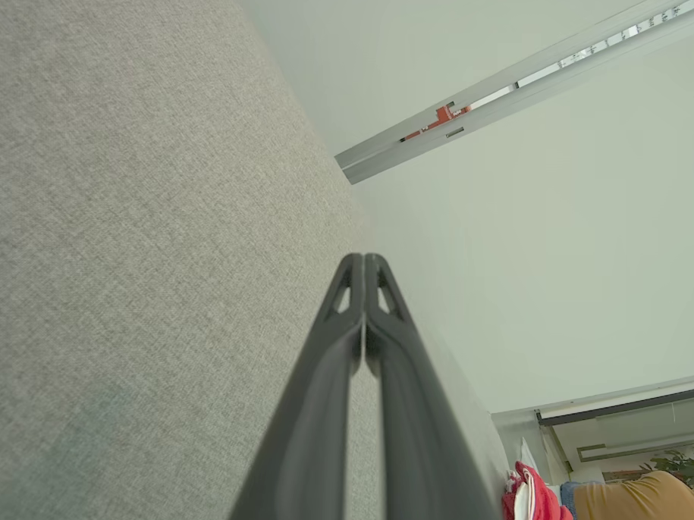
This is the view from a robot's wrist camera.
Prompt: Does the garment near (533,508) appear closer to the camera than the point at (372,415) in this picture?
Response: no

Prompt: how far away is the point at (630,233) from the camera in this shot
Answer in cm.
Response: roughly 78.8 cm

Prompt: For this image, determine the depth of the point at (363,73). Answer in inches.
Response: roughly 26.2 in

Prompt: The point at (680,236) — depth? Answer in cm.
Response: roughly 77.5 cm

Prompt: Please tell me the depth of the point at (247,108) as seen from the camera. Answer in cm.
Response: roughly 28.9 cm

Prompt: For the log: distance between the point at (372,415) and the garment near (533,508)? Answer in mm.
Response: roughly 356 mm

